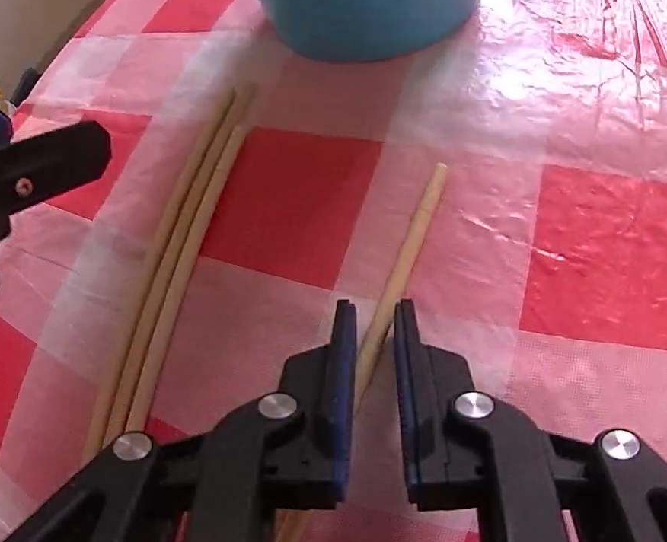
| the spot at pixel column 502, row 31 camera distance (millimetres) | 167 |
| the spot at pixel column 65, row 295 distance from viewpoint (millimetres) | 170 |
| front-most of the spot at pixel column 195, row 304, the spot at pixel column 4, row 39 | spot at pixel column 195, row 304 |
| the spot at pixel column 100, row 355 distance from lens (millimetres) | 155 |
| distance from camera to the spot at pixel column 144, row 304 (millimetres) | 159 |
| camera depth of the spot at pixel column 355, row 291 (millimetres) | 142 |
